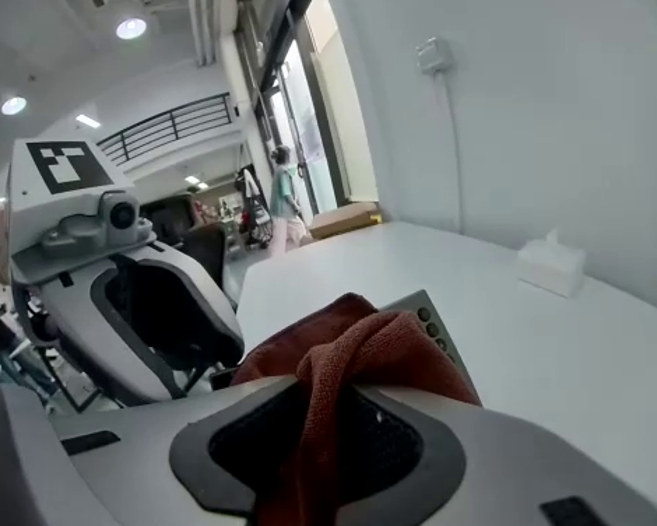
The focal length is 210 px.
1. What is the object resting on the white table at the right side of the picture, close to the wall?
A white tissue box
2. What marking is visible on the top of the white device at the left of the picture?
It bears a black square marker with a blocky white pattern inside it.
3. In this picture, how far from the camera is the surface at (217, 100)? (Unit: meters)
3.66
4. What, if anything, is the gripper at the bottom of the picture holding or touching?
The gripper is touching a reddish-brown cloth.
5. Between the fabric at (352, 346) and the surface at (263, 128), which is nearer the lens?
fabric at (352, 346)
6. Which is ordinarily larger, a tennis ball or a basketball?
A basketball is ordinarily larger than a tennis ball.
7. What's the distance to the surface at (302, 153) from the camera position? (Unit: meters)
2.25
